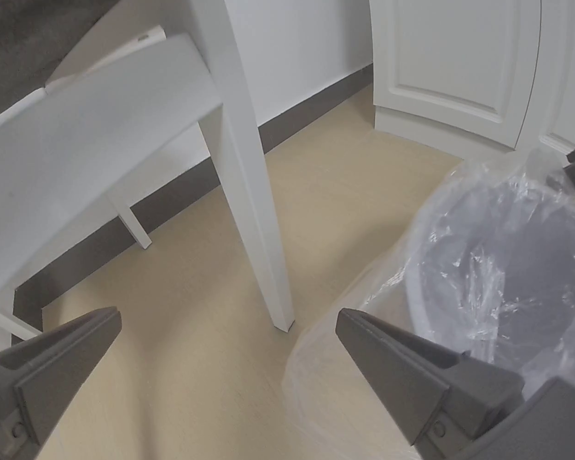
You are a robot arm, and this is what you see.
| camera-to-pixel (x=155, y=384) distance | 31 centimeters |
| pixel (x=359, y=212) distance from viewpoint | 52 centimeters |
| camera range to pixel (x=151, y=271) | 46 centimeters |
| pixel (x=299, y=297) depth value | 41 centimeters |
